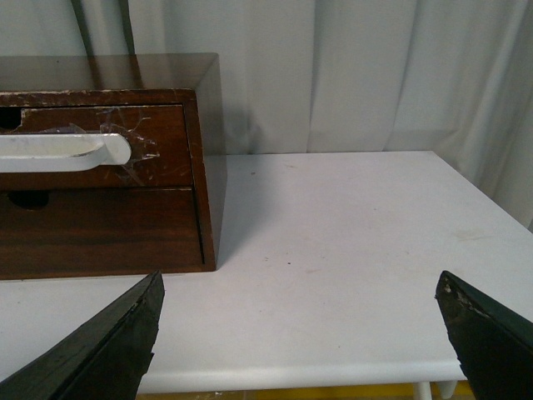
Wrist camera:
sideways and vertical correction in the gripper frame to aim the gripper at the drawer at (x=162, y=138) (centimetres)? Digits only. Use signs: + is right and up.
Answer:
[-10.4, -3.1]
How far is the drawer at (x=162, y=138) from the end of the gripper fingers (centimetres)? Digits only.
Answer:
24.3
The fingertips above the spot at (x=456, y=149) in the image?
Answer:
no
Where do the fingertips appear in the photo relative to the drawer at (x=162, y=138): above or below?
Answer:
below
